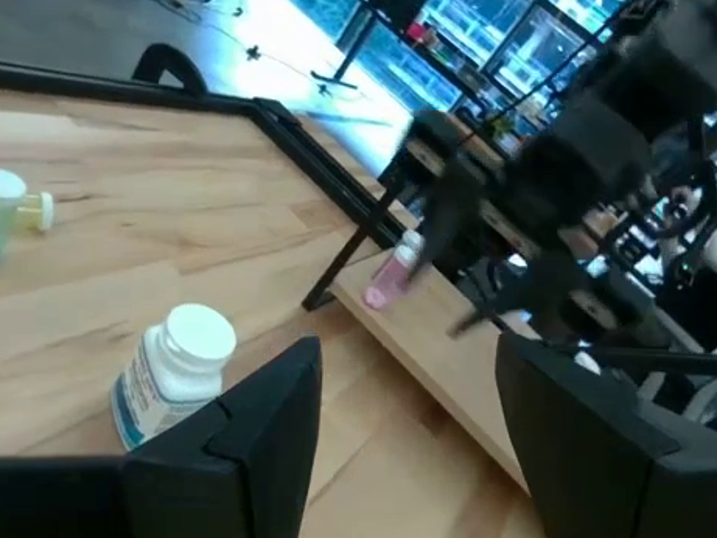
### Say the depth of pixel <622, 97>. I need it in centimetres.
approximately 29 centimetres

### Checking: how far is pixel <622, 97> from pixel <461, 22> in centimetres?
approximately 390 centimetres

### What's farther from the viewpoint: pixel <178, 235> or pixel <392, 28>?
pixel <392, 28>

### Q: distance between pixel <145, 190> and pixel <178, 235> in centimetres?
approximately 6 centimetres

### which is deeper pixel <461, 22> or pixel <70, 173>
pixel <461, 22>

### Tell me: pixel <145, 190> or pixel <283, 372>, which is nearer the camera?
pixel <283, 372>

### What's the as-the-crow-flies distance from pixel <70, 173> to pixel <283, 372> in centimetres?
approximately 43 centimetres

